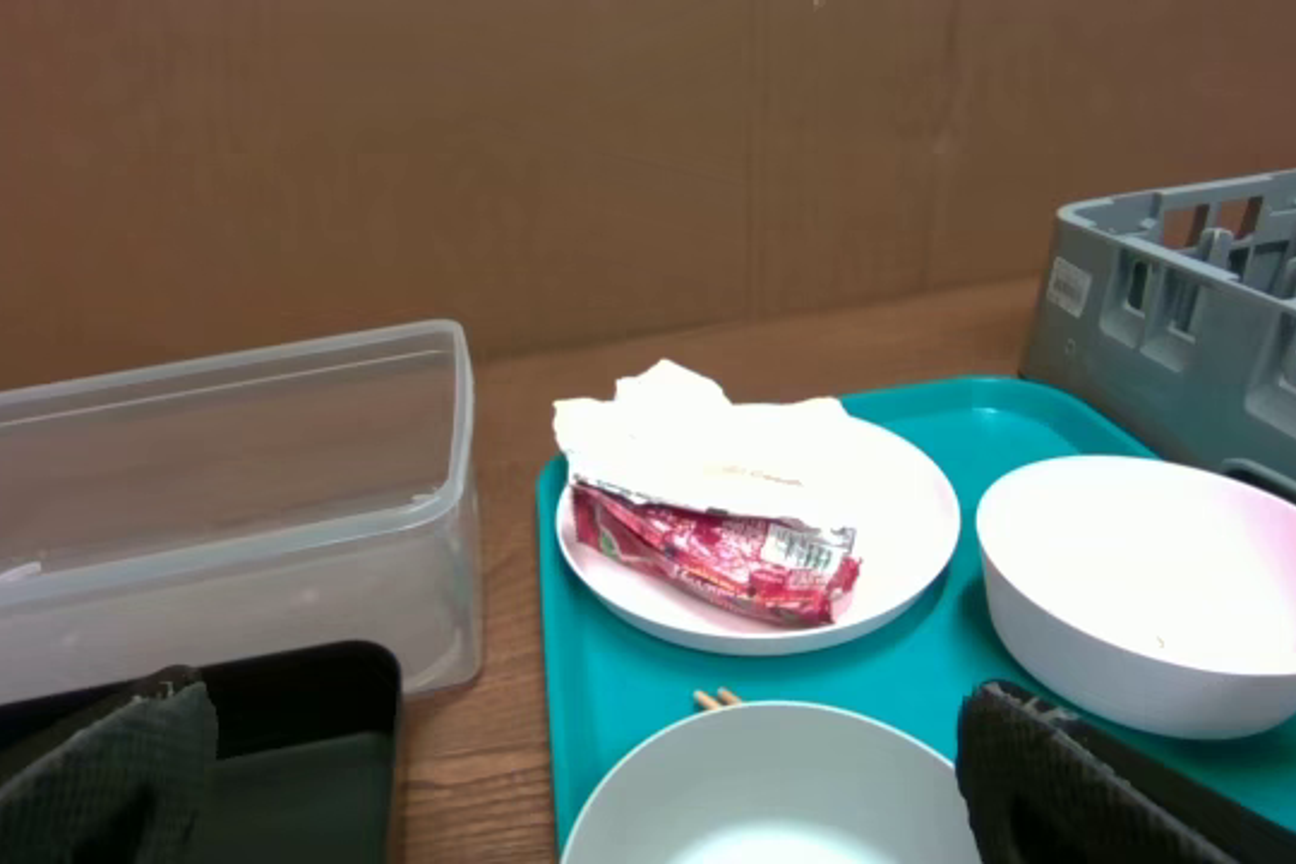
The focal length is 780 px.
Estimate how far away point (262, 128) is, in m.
0.532
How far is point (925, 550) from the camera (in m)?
0.345
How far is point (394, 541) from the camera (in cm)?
26.9
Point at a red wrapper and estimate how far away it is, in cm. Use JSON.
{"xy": [750, 565], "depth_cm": 33.2}
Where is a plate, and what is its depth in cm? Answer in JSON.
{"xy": [901, 493], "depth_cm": 38.2}
